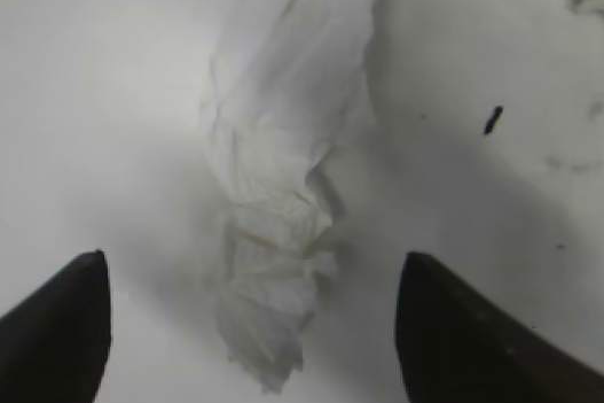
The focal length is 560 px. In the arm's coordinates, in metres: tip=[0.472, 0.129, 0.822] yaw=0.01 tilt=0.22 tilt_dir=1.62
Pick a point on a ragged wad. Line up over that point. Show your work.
Ragged wad: at (284, 176)
Spot straight below the gripper: (248, 218)
Error right in the picture ≈ 0.012 m
Error up in the picture ≈ 0.014 m
Picture right, in the arm's axes = (cos(yaw), sin(yaw)) = (cos(0.01), sin(0.01)) = (1.000, 0.010)
Picture up, in the arm's axes = (-sin(yaw), cos(yaw)) = (-0.010, 1.000)
Move = error right × picture right + error up × picture up = 0.012 × (1.000, 0.010) + 0.014 × (-0.010, 1.000) = (0.012, 0.014) m
Target = tip + move = (0.472, 0.129) + (0.012, 0.014) = (0.484, 0.143) m
Length of the move = √(0.012² + 0.014²) = 0.018 m
Lined up already (within 0.02 m)? 0.018 < 0.02, so yes
